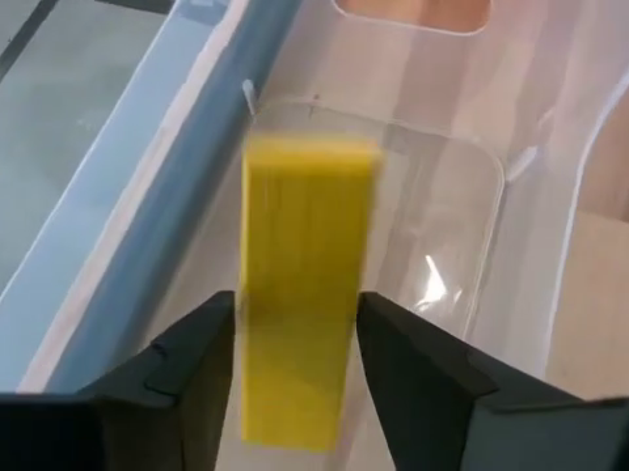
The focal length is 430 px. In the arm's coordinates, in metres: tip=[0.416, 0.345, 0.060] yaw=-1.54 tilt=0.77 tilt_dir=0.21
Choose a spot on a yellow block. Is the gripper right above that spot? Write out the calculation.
Yellow block: pixel (309, 174)
Spot straight below the gripper: (304, 313)
Error right in the image ≈ 0.005 m
Error up in the image ≈ 0.023 m
Image right, in the arm's axes = (cos(yaw), sin(yaw)) = (cos(-1.54), sin(-1.54)) = (0.031, -1.000)
Image up, in the arm's axes = (-sin(yaw), cos(yaw)) = (1.000, 0.031)
Move = error right × image right + error up × image up = 0.005 × (0.031, -1.000) + 0.023 × (1.000, 0.031) = (0.023, -0.004) m
New position = tip + move = (0.416, 0.345) + (0.023, -0.004) = (0.439, 0.341) m
Length of the move = √(0.023² + (-0.004)²) = 0.023 m
Lined up (within 0.02 m)? 0.023 ≥ 0.02, so no
